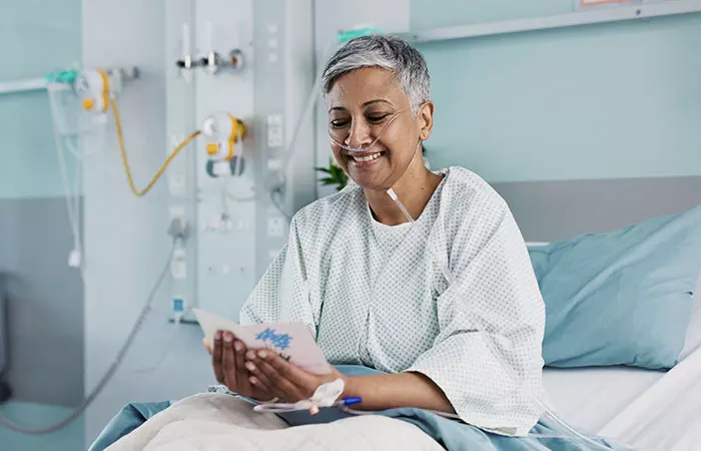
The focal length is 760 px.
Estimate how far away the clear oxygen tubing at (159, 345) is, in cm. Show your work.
Opposite edges: (131, 343), (193, 344)
Actual size ≈ 24.8 cm
Size in the image = √((193 − 131)² + (344 − 343)²) = 62 px
Depth = focal length × actual size ÷ size in the image = 760 × 24.8 ÷ 62 = 304.0 cm
